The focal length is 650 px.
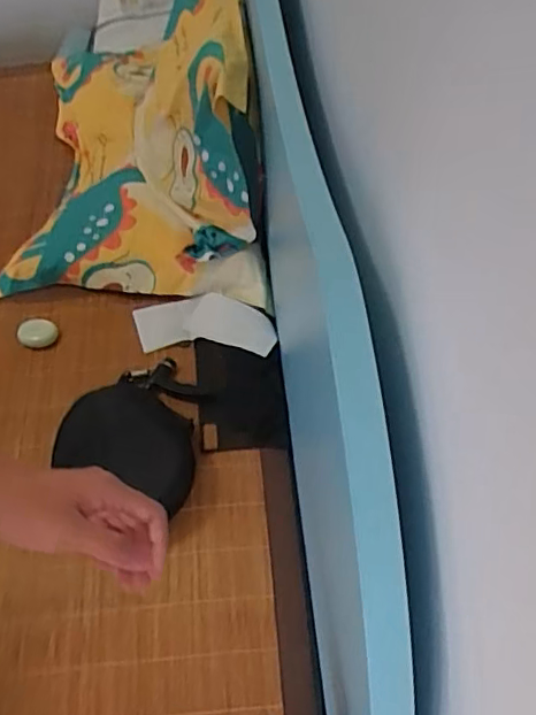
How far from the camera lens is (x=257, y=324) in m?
1.071

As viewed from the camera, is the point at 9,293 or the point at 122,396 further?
the point at 9,293

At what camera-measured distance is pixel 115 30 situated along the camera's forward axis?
1.931 m

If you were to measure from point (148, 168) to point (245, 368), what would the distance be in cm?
50.8

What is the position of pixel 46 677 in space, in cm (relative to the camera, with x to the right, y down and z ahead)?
(-26.7, 38.5, 75.7)

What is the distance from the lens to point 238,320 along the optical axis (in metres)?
1.075

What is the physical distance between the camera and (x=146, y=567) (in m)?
0.434

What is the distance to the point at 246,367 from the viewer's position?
3.326ft

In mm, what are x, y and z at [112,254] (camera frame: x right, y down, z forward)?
(-267, -174, 1119)

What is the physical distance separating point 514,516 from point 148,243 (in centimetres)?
71.9

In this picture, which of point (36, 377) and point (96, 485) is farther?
point (36, 377)

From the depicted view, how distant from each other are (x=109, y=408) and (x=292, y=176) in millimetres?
445

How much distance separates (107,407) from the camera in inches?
37.48

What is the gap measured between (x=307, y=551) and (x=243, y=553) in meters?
0.085

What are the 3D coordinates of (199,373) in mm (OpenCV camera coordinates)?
(-108, 26, 1019)

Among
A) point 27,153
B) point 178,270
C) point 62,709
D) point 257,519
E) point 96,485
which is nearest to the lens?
point 96,485

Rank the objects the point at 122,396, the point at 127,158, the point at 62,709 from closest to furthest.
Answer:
the point at 62,709 → the point at 122,396 → the point at 127,158

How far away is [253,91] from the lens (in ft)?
3.102

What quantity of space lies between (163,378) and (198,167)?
13.06 inches

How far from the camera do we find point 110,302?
1.113 m

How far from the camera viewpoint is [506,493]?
0.829 m

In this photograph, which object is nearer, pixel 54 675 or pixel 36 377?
pixel 54 675

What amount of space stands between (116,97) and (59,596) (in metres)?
1.067
